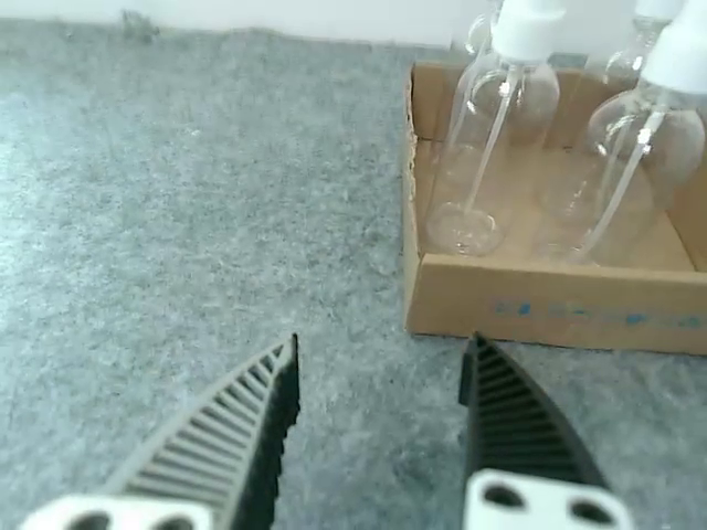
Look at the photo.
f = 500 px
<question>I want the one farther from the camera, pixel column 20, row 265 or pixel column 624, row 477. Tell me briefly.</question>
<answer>Pixel column 20, row 265, by depth.</answer>
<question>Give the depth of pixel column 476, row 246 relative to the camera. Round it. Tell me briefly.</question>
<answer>Somewhere near 11 inches.</answer>
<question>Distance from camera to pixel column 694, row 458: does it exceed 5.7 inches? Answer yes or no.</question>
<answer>yes</answer>
